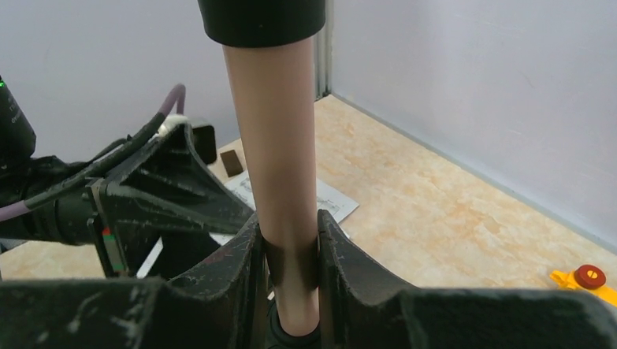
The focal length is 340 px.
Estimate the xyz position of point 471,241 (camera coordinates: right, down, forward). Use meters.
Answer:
(0.245, 0.101, 0.511)

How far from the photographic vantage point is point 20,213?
0.649 ft

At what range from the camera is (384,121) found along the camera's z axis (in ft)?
2.526

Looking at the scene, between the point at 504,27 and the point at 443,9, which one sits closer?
the point at 504,27

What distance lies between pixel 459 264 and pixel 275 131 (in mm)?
475

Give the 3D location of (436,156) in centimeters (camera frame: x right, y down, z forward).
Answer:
(24.5, -3.5, 65.6)

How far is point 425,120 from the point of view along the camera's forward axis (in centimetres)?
68.5

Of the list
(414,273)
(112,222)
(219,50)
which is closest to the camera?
(112,222)

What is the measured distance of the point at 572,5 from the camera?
429 millimetres

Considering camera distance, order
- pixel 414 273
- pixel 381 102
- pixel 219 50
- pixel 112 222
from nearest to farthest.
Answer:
pixel 112 222 < pixel 414 273 < pixel 219 50 < pixel 381 102

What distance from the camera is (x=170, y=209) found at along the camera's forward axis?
0.176 m

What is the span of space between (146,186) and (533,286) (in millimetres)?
494

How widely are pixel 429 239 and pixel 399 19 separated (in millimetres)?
403

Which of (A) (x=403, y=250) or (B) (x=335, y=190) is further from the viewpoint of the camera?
(B) (x=335, y=190)

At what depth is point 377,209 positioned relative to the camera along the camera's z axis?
56.4 cm

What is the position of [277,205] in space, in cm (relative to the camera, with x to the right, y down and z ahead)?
(-0.9, 0.9, 10.4)

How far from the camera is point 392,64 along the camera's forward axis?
0.690m

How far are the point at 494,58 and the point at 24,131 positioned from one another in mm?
588

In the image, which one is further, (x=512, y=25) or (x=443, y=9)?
(x=443, y=9)

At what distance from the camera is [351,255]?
0.100m

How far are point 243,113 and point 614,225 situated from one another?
24.95 inches

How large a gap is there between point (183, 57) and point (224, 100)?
0.129 metres

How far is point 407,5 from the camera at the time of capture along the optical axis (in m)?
0.603
